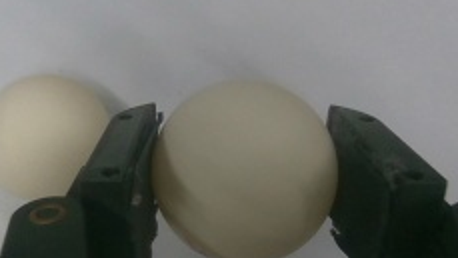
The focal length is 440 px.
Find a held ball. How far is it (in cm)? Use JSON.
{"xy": [245, 173], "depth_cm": 6.8}
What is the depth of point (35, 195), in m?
0.127
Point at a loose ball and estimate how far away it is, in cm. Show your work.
Position in the image: (45, 137)
Edge pixels: (6, 188), (69, 79)
Size in the image = √((69 − 6)² + (188 − 79)²) = 126 px
Physical size ≈ 3.7 cm
Depth = focal length × physical size / size in the image = 440 × 3.7 / 126 = 12.9 cm
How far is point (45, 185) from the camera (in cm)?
12.3
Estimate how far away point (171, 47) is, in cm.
17.3
